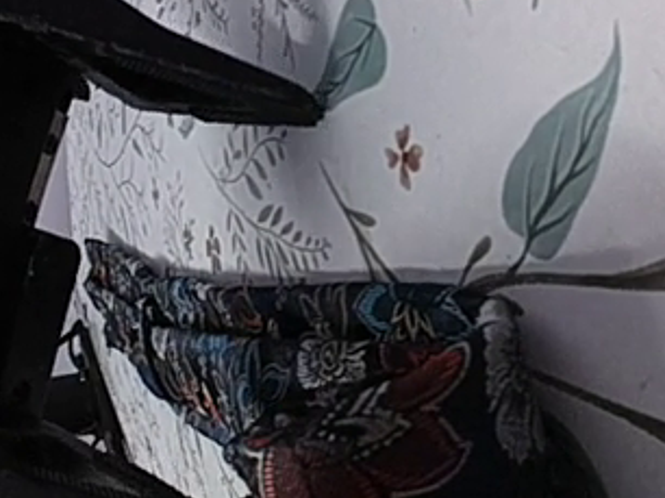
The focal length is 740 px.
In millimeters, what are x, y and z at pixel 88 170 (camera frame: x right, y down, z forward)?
(-197, -59, 573)

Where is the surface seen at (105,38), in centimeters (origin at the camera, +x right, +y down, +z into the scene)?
(-4.8, -4.2, 14.4)

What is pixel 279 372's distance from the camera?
0.162 metres

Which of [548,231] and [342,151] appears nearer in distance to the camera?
[548,231]

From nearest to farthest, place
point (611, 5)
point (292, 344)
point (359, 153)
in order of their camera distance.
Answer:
point (611, 5) → point (359, 153) → point (292, 344)

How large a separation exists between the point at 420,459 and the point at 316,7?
0.338ft

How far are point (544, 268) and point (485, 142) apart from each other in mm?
21

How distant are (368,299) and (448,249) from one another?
0.025 metres

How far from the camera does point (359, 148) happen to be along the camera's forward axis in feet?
0.461

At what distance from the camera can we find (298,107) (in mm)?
149

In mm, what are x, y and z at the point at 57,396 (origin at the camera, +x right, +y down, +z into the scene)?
(-264, 147, 677)

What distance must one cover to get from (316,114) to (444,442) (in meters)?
0.089

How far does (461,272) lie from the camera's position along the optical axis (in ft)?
0.380

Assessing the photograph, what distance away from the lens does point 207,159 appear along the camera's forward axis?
24.1 centimetres

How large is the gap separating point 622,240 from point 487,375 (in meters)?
0.023

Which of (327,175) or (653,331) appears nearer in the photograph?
(653,331)

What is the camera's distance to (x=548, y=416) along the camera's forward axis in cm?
10.0

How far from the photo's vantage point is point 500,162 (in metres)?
0.102

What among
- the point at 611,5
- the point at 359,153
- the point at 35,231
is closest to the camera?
the point at 611,5

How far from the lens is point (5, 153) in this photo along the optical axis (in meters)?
0.175

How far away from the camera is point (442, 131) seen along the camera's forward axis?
11.4cm

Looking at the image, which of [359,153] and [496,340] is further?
[359,153]
